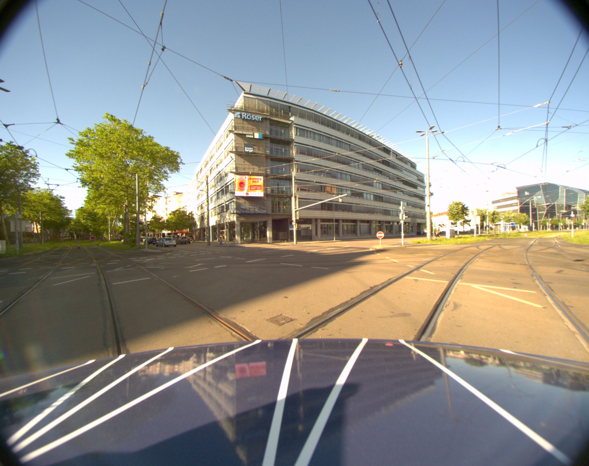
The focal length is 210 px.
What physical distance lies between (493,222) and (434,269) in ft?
171

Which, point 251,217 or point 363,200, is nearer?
point 251,217

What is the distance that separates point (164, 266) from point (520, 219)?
84.2 metres

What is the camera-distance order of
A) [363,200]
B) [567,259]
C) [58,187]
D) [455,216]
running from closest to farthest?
[567,259] < [58,187] < [455,216] < [363,200]

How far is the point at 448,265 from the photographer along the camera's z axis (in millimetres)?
9967

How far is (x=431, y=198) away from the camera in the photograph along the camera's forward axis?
26.0m

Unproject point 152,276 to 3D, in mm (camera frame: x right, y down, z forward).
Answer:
(-6108, 1765, 8828)

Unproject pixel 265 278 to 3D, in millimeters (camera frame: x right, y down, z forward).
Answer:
(-1169, 1641, 7934)

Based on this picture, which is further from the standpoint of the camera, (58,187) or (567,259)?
(58,187)

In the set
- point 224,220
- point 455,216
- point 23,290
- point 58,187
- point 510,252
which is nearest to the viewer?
point 23,290

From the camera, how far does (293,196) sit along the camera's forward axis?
109 feet

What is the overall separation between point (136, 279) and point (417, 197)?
77.8m

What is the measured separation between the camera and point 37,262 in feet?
48.0

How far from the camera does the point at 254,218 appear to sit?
34.4 m

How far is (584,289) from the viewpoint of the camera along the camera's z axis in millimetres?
5790

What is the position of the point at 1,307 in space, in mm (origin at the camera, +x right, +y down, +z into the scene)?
(-7582, 1853, 5332)

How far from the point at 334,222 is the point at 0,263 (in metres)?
38.5

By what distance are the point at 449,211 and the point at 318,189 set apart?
21.4 m

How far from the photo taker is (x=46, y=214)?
2012 inches

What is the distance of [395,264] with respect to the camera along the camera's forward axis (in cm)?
1074

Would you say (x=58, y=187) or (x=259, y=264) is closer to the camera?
(x=259, y=264)

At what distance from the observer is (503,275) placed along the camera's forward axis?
7.80m

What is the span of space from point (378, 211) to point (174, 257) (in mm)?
46199
